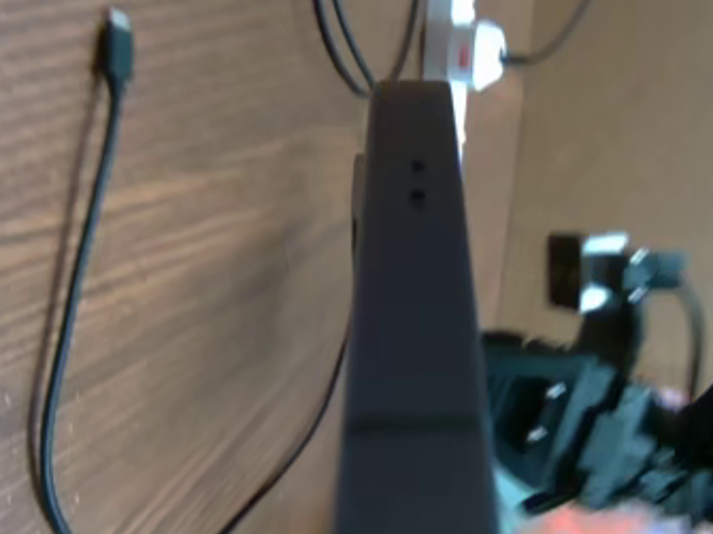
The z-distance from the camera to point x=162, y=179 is 13 inches.
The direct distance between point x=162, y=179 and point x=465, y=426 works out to 11 inches.
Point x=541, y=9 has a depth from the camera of 37 inches.
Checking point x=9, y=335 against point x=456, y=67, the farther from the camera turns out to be point x=456, y=67.
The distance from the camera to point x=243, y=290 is 16 inches.
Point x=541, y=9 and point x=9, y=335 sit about 33 inches from each other.
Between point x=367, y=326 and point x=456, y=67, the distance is 21 inches.
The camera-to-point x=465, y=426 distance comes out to 3 inches.
